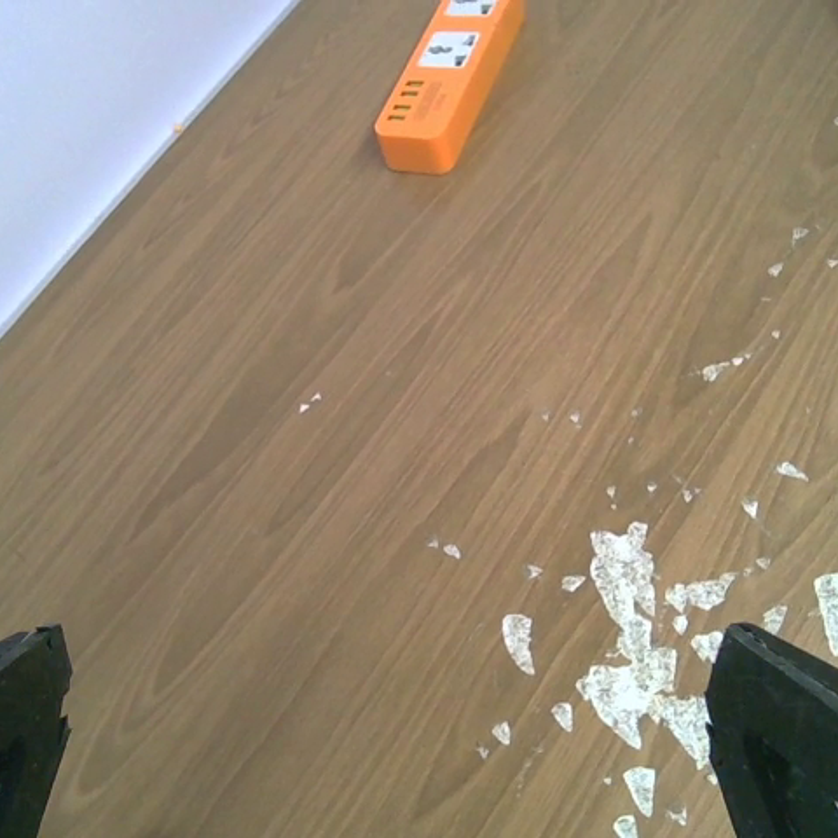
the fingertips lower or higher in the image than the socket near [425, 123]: lower
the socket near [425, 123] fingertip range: 39.8 cm
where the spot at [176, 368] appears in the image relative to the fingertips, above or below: above
